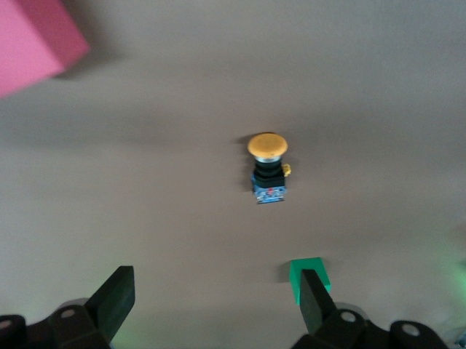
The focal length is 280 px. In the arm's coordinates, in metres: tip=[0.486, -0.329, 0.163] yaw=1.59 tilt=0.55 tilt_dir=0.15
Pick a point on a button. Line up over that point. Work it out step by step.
Button: at (269, 169)
Where the gripper would land: (211, 141)
Error right in the image ≈ 0.059 m
Error up in the image ≈ -0.021 m
Image right, in the arm's axes = (cos(yaw), sin(yaw)) = (cos(1.59), sin(1.59)) = (-0.019, 1.000)
Image up, in the arm's axes = (-sin(yaw), cos(yaw)) = (-1.000, -0.019)
Move = error right · image right + error up · image up = 0.059 · (-0.019, 1.000) + (-0.021) · (-1.000, -0.019) = (0.020, 0.059) m
New position = tip + move = (0.486, -0.329) + (0.020, 0.059) = (0.506, -0.270) m
Distance to move = √(0.020² + 0.059²) = 0.062 m
Lined up to begin with (within 0.02 m)? 0.062 ≥ 0.02, so no
